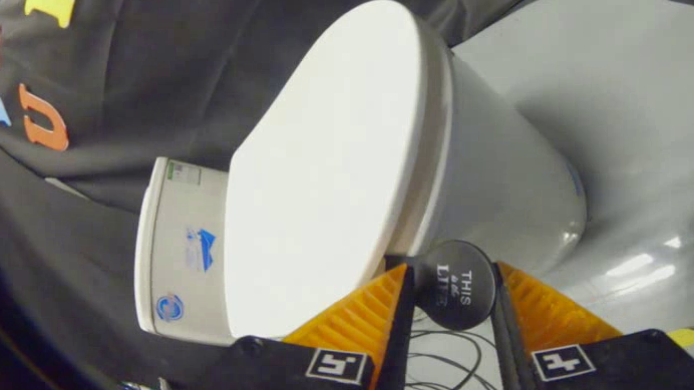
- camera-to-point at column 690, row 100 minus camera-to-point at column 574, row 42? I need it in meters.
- about -0.198 metres
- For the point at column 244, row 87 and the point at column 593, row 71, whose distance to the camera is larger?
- the point at column 244, row 87
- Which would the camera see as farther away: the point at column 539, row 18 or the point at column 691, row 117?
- the point at column 539, row 18
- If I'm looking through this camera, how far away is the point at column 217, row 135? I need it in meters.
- about 1.116 metres
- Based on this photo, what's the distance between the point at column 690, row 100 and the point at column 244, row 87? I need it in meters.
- about 1.101 metres
